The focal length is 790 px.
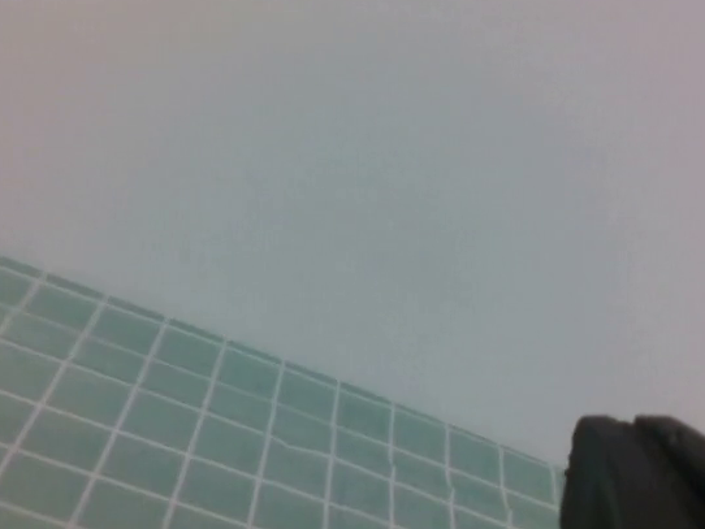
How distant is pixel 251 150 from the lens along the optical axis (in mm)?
552

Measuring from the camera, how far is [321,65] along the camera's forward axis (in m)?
0.52

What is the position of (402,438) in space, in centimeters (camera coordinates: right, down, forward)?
(4.0, 13.9, 62.5)

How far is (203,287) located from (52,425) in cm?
16.7

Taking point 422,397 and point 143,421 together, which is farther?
point 422,397

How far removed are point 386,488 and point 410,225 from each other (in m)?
0.19

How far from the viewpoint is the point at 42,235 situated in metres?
0.59

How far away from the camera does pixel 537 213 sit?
0.57 m

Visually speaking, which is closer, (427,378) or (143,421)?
(143,421)

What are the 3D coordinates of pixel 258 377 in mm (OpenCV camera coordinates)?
(-74, 89, 614)

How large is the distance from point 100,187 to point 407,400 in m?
0.30

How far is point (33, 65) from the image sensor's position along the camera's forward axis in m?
0.53

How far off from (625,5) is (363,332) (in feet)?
0.97

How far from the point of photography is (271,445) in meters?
0.56

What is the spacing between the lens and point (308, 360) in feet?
2.12

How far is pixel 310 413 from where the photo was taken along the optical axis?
0.60 metres

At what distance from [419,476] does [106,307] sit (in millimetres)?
274

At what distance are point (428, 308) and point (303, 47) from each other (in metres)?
0.22

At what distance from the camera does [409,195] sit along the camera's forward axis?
1.851ft

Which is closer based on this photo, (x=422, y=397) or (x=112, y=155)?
(x=112, y=155)

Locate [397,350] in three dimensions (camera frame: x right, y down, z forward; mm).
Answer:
(36, 69, 635)
